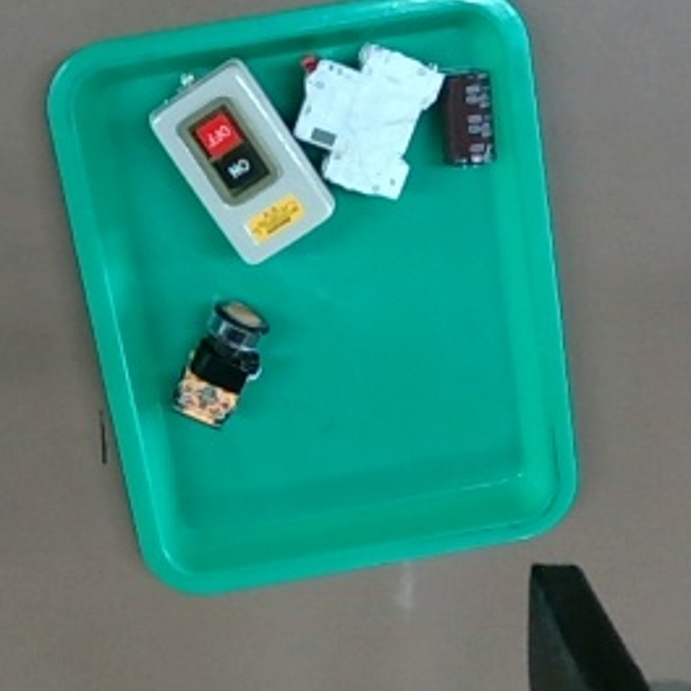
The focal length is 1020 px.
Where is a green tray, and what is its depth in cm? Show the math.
Position in the image: (399, 430)
Endpoints: (278, 15), (367, 563)
Size in the image = sqrt((367 - 278)^2 + (563 - 15)^2) = 555 px
Actual size ≈ 33.4 cm
Distance from the camera = focal length * actual size / size in the image = 1020 * 33.4 / 555 = 61.4 cm
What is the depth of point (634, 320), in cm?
61.8
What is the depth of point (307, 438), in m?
0.622
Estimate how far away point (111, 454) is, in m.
0.619
